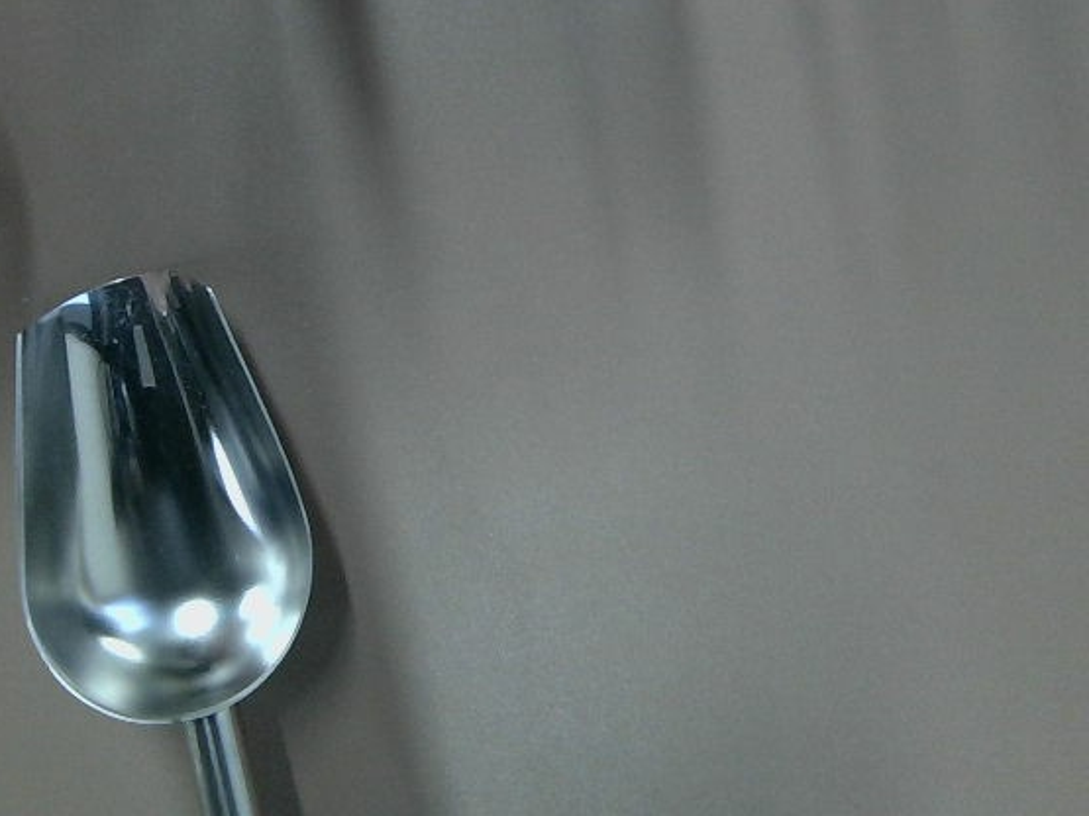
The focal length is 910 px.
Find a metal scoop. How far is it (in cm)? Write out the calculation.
Location: (167, 550)
Opposite edges: (154, 275), (173, 719)
Apparent size = √((173 − 154)² + (719 − 275)²) = 444 px
Actual size ≈ 14.8 cm
Distance = focal length × actual size ÷ apparent size = 910 × 14.8 ÷ 444 = 30.3 cm
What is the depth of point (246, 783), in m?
0.295
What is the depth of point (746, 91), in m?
0.314
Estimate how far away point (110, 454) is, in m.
0.306
